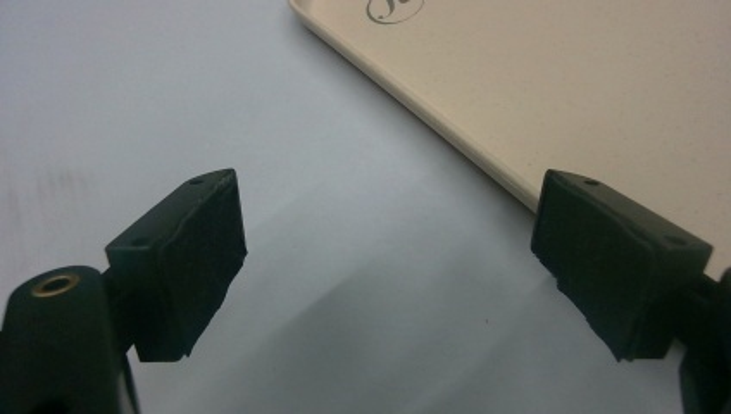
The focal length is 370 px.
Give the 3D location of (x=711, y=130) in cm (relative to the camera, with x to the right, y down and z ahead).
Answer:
(11.6, -2.5, 12.4)

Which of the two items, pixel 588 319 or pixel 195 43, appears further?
pixel 195 43

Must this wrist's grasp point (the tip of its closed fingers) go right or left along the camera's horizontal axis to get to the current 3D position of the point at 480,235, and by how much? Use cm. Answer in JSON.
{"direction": "right", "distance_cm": 2.7}

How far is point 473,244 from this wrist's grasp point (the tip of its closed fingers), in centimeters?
2.7

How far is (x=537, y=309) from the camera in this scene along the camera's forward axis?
4.23 inches

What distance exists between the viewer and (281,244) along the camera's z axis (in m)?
0.132

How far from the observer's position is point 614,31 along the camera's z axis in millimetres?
155

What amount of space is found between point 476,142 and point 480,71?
0.044 m

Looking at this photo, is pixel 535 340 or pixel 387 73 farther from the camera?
pixel 387 73

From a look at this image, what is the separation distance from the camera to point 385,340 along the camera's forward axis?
110 mm

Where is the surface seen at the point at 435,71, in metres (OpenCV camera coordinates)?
(0.031, -0.058, 0.160)

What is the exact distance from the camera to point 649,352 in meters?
0.068

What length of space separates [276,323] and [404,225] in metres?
0.053

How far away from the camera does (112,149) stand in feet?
0.563

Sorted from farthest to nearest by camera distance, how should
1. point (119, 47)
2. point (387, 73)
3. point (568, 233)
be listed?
point (119, 47)
point (387, 73)
point (568, 233)

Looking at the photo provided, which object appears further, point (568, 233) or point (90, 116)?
point (90, 116)

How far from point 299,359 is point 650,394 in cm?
9.3

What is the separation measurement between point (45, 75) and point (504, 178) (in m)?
0.258

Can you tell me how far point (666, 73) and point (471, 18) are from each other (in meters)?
0.082

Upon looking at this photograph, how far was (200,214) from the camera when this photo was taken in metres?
0.080

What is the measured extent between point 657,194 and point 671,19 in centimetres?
9.0

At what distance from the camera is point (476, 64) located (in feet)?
0.517

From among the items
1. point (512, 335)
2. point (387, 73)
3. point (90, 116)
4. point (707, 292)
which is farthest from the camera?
point (90, 116)

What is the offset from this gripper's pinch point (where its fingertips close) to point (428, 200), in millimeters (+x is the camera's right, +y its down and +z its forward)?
(12, -9, 19)

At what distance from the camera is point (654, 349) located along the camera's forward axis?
0.067m

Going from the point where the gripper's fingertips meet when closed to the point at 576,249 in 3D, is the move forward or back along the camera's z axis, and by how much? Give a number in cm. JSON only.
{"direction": "back", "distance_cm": 3.1}

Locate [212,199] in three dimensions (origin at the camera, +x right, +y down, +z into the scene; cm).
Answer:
(-3.4, -0.2, 8.5)
